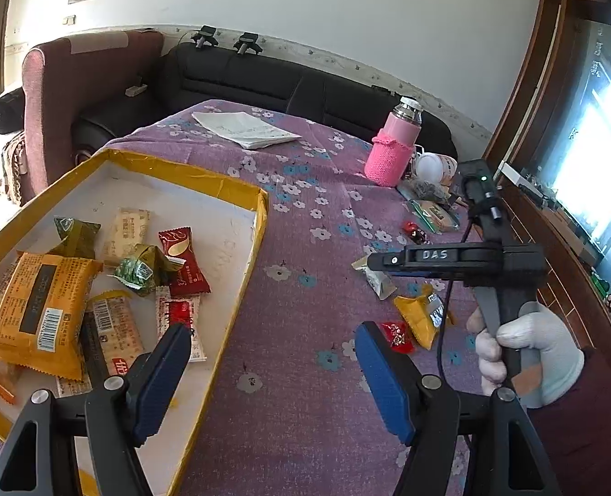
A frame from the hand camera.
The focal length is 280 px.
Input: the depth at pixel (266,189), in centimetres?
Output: approximately 39.9 centimetres
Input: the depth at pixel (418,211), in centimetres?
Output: approximately 51.6 centimetres
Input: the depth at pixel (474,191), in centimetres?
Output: approximately 20.8 centimetres
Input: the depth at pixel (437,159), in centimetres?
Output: approximately 62.0 centimetres
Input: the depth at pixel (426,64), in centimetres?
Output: approximately 140.5 centimetres
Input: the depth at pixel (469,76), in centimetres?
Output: approximately 139.8 centimetres
